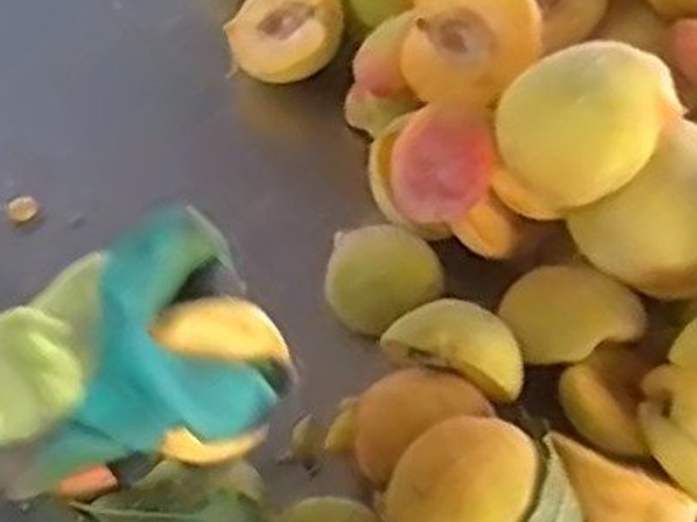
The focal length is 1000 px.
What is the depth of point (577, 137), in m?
0.399
